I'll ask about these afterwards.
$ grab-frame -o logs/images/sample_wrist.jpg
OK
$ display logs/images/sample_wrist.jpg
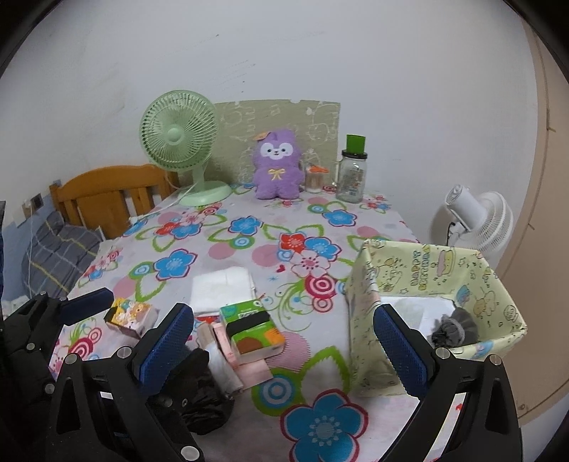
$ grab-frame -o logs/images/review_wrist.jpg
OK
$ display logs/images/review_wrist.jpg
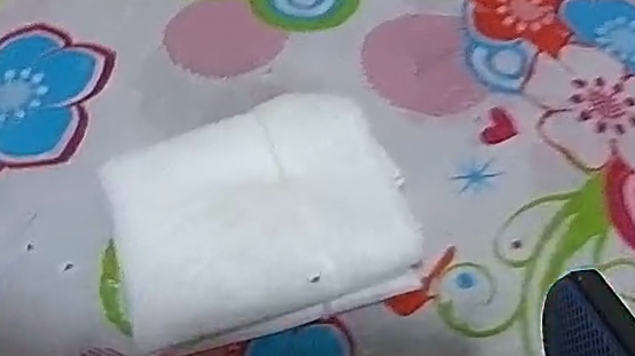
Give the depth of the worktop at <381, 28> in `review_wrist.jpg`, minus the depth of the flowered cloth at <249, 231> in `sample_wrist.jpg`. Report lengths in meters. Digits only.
-0.151
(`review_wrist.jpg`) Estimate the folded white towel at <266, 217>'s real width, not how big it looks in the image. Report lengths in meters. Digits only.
0.089
